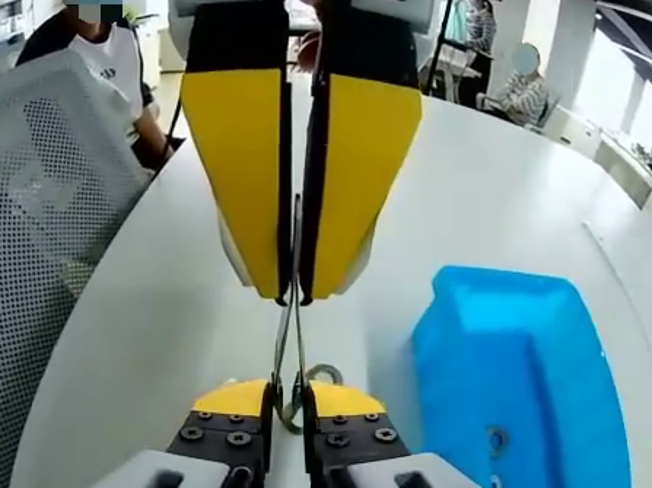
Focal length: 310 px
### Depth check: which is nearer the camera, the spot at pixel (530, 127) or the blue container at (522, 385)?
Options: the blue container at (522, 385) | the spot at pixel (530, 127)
the blue container at (522, 385)

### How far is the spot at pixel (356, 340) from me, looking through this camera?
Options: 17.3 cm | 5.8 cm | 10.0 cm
17.3 cm

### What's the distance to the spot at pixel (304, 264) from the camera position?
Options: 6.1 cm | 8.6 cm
6.1 cm

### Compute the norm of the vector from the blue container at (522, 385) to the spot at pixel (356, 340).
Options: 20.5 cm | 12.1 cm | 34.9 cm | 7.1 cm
12.1 cm

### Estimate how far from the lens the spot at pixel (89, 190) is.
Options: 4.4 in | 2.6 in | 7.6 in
7.6 in

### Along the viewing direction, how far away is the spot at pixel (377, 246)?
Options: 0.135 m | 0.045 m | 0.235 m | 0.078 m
0.235 m

